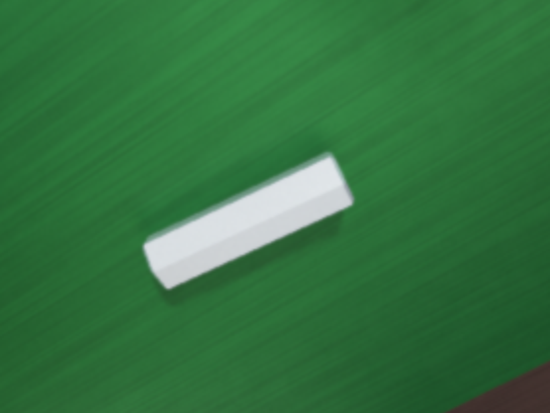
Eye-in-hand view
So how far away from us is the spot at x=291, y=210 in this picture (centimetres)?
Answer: Estimated at 11.0 cm.
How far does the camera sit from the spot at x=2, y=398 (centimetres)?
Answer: Maybe 13.5 cm.
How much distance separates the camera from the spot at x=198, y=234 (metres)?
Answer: Looks like 0.111 m.
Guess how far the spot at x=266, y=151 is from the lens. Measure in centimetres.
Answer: Around 11.1 cm.
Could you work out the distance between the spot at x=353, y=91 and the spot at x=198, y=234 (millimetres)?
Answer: It's about 30 mm.
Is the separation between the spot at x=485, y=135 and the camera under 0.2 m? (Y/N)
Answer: Y
